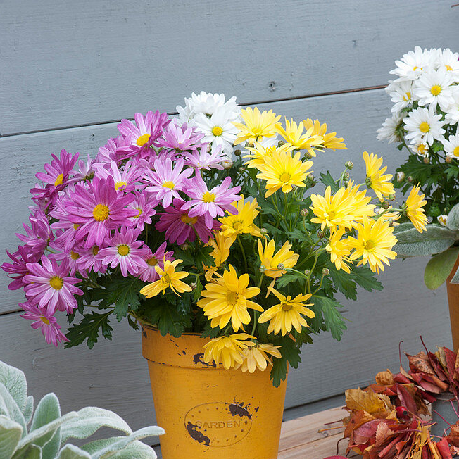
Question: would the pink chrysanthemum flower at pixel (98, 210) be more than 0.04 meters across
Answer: yes

